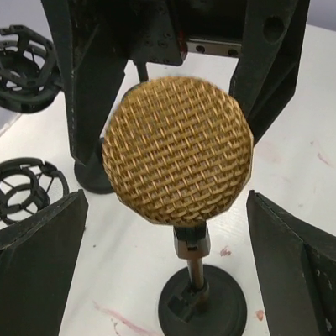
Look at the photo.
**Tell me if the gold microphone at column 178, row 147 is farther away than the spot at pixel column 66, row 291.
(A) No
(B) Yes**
A

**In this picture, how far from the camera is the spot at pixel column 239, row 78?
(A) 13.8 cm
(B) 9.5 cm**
A

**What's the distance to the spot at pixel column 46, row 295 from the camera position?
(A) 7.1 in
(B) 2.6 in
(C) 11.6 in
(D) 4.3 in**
D

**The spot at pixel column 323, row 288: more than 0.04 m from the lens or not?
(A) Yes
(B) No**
A

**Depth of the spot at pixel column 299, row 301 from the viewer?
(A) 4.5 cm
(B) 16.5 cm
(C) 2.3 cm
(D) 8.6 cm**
D

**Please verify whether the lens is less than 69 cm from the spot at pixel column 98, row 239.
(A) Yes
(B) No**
A

